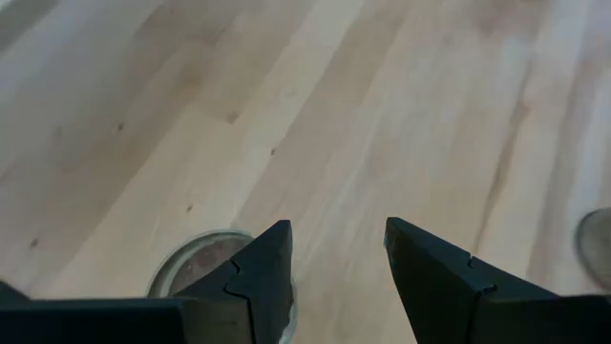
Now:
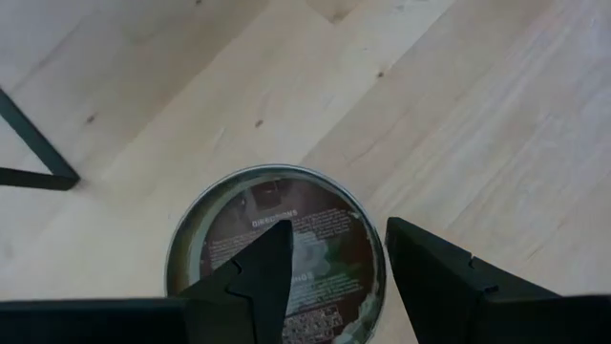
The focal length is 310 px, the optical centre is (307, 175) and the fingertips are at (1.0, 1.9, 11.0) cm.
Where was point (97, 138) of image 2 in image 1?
[43, 260]
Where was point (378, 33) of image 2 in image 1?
[265, 123]
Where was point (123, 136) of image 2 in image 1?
[67, 250]
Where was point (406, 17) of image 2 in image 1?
[281, 108]
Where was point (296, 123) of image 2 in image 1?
[218, 201]
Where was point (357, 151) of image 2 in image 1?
[269, 210]
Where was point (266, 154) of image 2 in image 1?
[200, 230]
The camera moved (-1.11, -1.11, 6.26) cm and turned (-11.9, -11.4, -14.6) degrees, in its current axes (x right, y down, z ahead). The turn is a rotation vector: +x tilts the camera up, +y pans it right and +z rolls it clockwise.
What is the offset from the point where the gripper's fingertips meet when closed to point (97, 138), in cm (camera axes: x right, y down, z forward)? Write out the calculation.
Match in image 1: (43, 260)
Lens distortion: small
Corrected for the turn = (43, 260) rotated by (11.9, 11.4, 14.6) degrees = (134, 136)
Shift in x = 134 − 97 = 37 px
Pixels from centre = 134 − 307 = -173 px
Depth = (focal length × move right − pixels from centre × move ahead) ÷ shift = (310 × (-1.11) − (-173) × 6.26) ÷ 37 = (-344.1 − (-1082.98)) ÷ 37 = 738.88 ÷ 37 = 20.0 cm
Right of the camera = (x − centre x) × depth ÷ focal length = (97 − 307) × 20.0 ÷ 310 = -13.5 cm
Down from the camera = (y − centre y) × depth ÷ focal length = (138 − 175) × 20.0 ÷ 310 = -2.4 cm
Offset = (right, down, depth) − fingertips = (-13.5, -2.4, 20.0) − (1.0, 1.9, 11.0) = (-14.5, -4.3, 9.0) cm
Between the fingers? no
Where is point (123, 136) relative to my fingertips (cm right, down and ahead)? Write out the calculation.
Match in image 1: (67, 250)
Lens distortion: small
Corrected for the turn = (67, 250) rotated by (11.9, 11.4, 14.6) degrees = (153, 133)
Shift in x = 153 − 123 = 30 px
Pixels from centre = 153 − 307 = -154 px
Depth = (focal length × move right − pixels from centre × move ahead) ÷ shift = (310 × (-1.11) − (-154) × 6.26) ÷ 30 = (-344.1 − (-964.04)) ÷ 30 = 619.94 ÷ 30 = 20.7 cm
Right of the camera = (x − centre x) × depth ÷ focal length = (123 − 307) × 20.7 ÷ 310 = -12.3 cm
Down from the camera = (y − centre y) × depth ÷ focal length = (136 − 175) × 20.7 ÷ 310 = -2.6 cm
Offset = (right, down, depth) − fingertips = (-12.3, -2.6, 20.7) − (1.0, 1.9, 11.0) = (-13.3, -4.5, 9.7) cm
Between the fingers? no
